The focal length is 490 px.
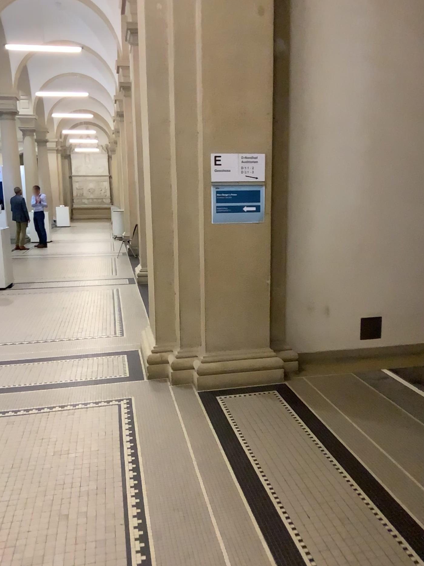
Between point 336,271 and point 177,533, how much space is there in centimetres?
275

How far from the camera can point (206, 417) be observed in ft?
10.9

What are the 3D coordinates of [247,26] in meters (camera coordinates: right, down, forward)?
(0.26, -1.85, 3.50)

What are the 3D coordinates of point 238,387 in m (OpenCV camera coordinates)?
(0.21, 0.82, 3.82)

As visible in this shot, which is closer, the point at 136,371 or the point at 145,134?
the point at 145,134

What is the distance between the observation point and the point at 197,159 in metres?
3.73

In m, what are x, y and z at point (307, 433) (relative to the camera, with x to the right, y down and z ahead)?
(0.61, 0.96, 3.10)

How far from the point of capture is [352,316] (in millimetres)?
4416

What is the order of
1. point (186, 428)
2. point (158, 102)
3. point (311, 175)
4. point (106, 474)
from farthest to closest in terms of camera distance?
point (311, 175)
point (158, 102)
point (186, 428)
point (106, 474)

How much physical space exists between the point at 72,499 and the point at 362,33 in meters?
4.00

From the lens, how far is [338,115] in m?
4.06

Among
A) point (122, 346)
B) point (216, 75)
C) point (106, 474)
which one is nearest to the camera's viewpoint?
point (106, 474)

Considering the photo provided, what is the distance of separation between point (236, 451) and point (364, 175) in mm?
2620

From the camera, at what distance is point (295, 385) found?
3.88 meters

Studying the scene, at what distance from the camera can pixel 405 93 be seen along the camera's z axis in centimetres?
415

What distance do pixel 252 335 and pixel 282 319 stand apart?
0.45 metres

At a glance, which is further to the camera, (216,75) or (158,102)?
(158,102)

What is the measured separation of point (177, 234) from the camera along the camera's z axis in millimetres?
3924

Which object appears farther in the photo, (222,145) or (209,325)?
(209,325)

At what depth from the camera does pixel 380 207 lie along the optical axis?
429cm

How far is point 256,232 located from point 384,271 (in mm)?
1402

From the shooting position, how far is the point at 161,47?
3712 mm

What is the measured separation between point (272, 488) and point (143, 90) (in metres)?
3.02
